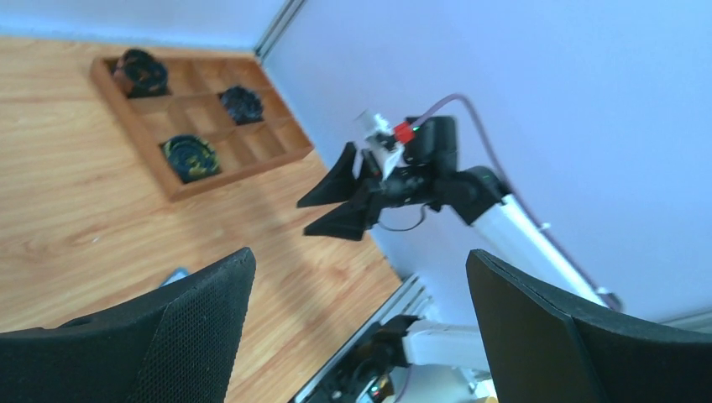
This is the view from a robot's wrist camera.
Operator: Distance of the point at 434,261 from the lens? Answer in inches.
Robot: Roughly 36.1 inches.
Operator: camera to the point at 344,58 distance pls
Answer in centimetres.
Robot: Somewhere near 87.5 centimetres.
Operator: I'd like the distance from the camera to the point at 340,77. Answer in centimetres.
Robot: 89.6 centimetres from the camera.
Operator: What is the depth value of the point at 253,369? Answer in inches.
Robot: Approximately 21.9 inches.
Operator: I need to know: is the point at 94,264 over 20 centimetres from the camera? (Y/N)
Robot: Y
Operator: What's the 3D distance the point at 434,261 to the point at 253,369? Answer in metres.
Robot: Somewhere around 0.515 metres.
